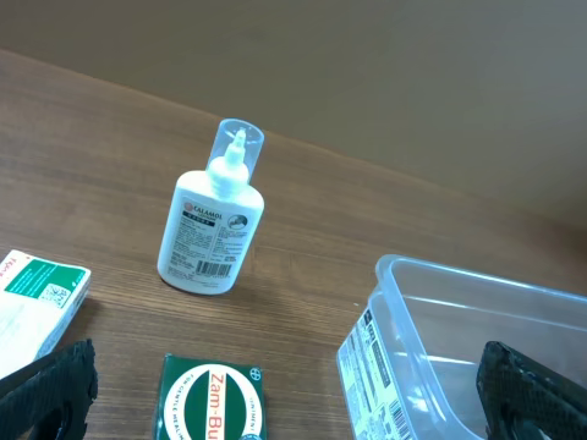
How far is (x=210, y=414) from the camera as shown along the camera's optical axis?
0.216 m

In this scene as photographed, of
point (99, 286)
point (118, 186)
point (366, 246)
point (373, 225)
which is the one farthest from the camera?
point (373, 225)

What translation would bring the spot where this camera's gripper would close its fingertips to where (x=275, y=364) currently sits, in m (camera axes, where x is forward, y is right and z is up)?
(0.196, -0.011, -0.072)

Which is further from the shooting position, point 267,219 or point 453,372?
point 267,219

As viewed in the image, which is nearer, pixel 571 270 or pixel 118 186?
pixel 118 186

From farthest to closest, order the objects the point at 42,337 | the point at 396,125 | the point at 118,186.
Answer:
the point at 396,125
the point at 118,186
the point at 42,337

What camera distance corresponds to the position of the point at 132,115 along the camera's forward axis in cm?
49.1

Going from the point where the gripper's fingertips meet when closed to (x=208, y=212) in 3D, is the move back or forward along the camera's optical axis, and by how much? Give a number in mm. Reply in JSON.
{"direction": "forward", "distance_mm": 170}

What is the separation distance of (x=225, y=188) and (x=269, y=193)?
0.212 m

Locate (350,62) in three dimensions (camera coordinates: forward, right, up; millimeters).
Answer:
(558, 80, 221)

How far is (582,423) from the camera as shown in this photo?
0.063m

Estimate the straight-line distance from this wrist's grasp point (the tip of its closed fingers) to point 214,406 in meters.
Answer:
0.150

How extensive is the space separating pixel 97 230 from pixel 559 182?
0.772 meters

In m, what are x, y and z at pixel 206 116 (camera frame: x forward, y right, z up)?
(0.564, -0.125, 0.147)

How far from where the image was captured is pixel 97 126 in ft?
1.455

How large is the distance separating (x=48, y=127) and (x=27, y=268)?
22.6cm

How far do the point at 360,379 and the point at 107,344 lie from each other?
17.0 cm

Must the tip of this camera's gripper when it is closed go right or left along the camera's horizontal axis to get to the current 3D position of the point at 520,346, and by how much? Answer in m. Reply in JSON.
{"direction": "right", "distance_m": 0.199}

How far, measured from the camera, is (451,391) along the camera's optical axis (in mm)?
326

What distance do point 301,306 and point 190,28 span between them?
0.387m

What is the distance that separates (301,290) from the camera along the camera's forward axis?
0.363 metres

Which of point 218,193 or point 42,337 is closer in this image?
point 42,337

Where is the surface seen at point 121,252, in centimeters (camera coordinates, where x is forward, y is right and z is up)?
(31.7, -13.8, -2.6)

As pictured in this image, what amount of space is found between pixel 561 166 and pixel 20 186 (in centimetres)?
80.8

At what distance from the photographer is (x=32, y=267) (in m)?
0.244

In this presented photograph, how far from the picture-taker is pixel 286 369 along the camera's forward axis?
0.954 ft

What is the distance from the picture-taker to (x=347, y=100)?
1.943ft
